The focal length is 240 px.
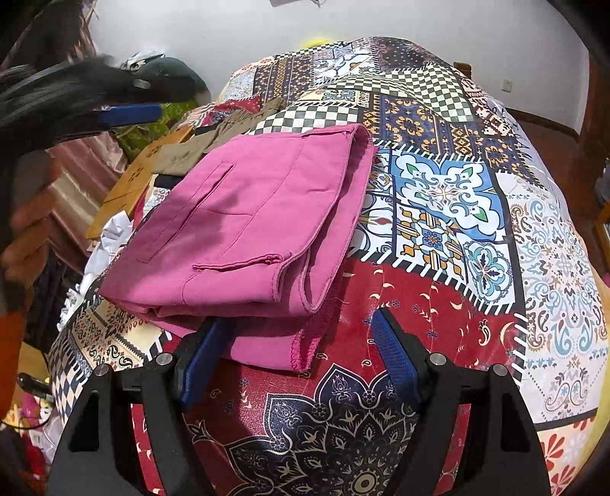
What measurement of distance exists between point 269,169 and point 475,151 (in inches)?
10.85

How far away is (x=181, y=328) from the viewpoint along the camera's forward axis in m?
0.113

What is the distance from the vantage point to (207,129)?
1.801 ft

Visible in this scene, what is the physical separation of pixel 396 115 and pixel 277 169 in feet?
0.797

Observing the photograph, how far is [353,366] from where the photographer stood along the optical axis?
0.327 ft

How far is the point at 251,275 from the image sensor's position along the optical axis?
91 mm

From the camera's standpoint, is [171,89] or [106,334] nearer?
[171,89]

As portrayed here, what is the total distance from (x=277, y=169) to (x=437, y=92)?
1.303 feet

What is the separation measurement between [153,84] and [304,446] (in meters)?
0.195

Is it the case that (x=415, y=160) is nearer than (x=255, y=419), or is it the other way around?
(x=255, y=419)

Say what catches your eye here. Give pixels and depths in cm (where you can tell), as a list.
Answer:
- pink pants (244, 228)
- patchwork bedspread (438, 198): 22.3 cm

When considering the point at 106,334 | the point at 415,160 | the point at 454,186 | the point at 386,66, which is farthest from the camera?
the point at 386,66

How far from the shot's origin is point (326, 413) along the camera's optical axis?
0.277 feet

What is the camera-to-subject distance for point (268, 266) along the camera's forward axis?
9.4 cm

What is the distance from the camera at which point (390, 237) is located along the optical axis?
0.511 ft

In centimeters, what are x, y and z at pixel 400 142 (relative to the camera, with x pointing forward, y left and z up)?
(26.4, -13.4, 14.3)

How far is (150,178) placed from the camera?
0.601m

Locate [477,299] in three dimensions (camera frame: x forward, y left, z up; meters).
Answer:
(0.144, -0.142, -0.037)
